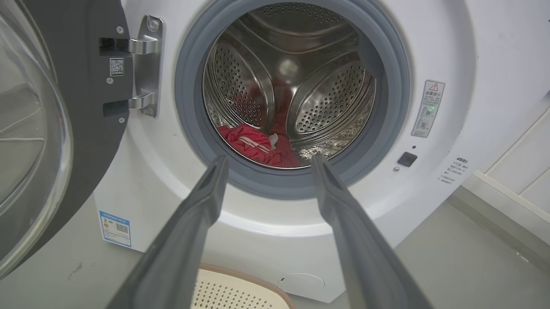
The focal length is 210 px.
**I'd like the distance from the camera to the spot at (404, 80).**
It's about 10.6 inches away.

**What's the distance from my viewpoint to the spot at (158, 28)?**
10.3 inches.

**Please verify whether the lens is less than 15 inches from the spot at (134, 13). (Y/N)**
Y

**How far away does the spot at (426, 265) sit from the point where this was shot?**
Close to 31.7 inches.

